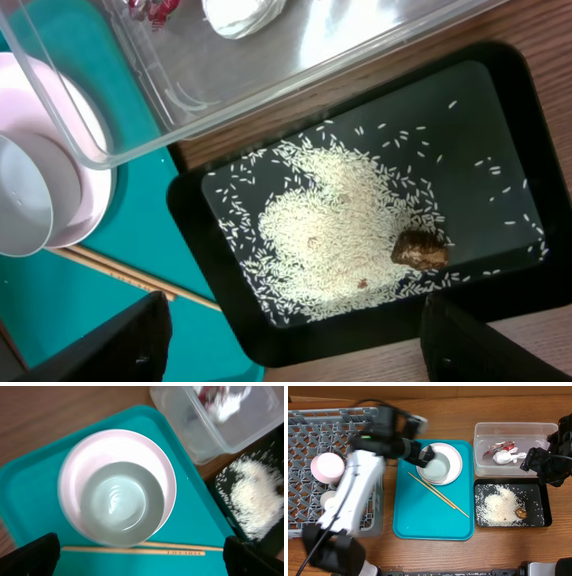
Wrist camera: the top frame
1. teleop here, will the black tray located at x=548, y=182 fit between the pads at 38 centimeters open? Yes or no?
yes
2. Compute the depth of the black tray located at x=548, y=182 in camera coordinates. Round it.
around 0.24 meters
